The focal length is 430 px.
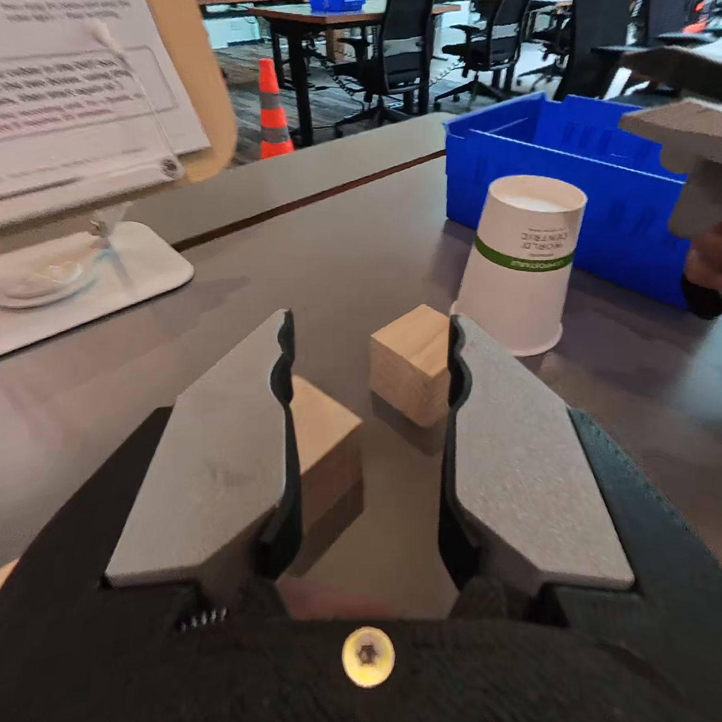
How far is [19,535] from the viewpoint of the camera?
0.24 meters

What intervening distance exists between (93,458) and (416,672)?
278 millimetres

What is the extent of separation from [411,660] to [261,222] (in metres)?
0.51

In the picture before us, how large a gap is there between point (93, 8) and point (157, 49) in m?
0.04

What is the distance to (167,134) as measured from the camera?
0.32 metres

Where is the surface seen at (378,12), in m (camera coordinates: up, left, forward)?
(2.081, -0.109, 2.548)

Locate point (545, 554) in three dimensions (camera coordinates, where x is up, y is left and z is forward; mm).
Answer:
(-29, -28, 64)

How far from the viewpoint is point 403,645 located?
2.02 inches

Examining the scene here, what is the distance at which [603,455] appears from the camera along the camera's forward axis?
0.08 m

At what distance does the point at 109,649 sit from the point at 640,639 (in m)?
0.07

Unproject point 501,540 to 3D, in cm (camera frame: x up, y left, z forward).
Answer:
(-2.7, -2.2, 6.6)

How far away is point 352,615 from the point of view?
0.20 m

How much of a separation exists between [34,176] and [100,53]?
0.10m

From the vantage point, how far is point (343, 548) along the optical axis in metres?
0.23

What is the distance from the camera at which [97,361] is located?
1.094 ft

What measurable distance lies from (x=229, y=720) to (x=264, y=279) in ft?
1.28

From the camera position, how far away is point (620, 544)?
0.215 feet

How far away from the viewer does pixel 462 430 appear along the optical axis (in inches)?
3.41
